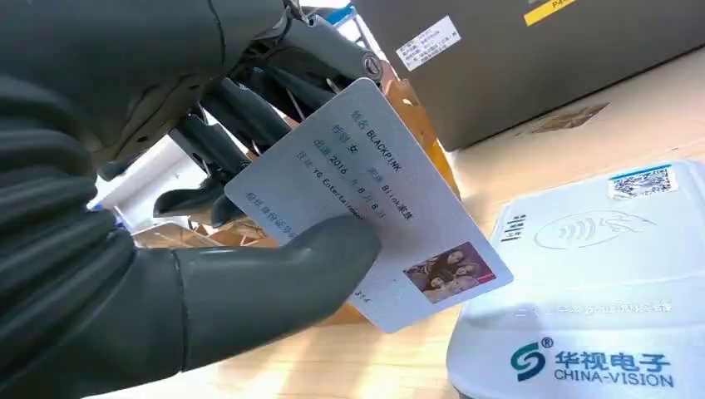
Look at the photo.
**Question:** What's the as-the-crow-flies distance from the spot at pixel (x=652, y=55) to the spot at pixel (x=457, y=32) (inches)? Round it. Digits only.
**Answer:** 8

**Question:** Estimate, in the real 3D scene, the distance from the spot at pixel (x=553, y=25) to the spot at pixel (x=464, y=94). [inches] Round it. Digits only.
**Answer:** 4

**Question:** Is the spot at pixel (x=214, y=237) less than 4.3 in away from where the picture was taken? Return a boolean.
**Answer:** false

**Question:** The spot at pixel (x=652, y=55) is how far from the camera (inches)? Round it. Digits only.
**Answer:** 14

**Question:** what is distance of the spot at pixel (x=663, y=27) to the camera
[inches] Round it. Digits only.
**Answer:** 13

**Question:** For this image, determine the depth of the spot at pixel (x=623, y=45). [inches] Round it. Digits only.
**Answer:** 14

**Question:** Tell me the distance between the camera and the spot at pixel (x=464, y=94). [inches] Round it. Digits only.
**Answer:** 16

